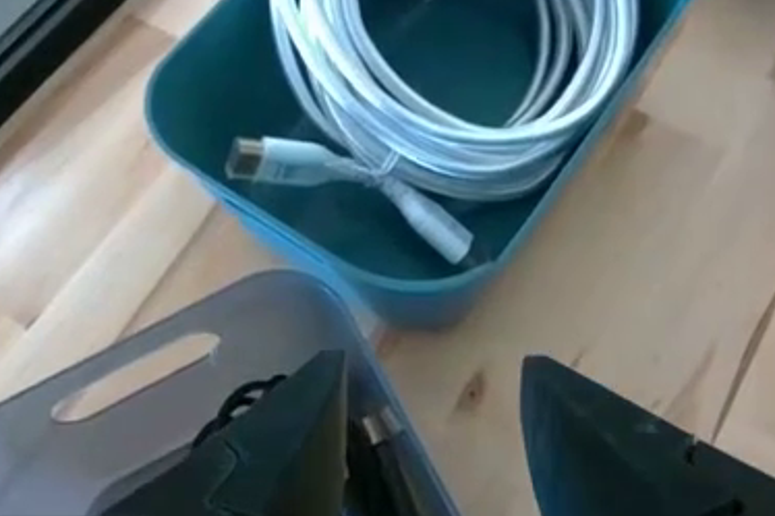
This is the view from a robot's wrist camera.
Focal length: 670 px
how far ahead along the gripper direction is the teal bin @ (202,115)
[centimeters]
17.2cm
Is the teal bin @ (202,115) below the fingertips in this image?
no
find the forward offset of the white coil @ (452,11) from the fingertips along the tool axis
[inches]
10.6in
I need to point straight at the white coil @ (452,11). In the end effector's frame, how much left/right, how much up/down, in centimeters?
3.0cm to the right, 6.1cm up
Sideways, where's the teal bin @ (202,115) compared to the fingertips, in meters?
0.078m to the left
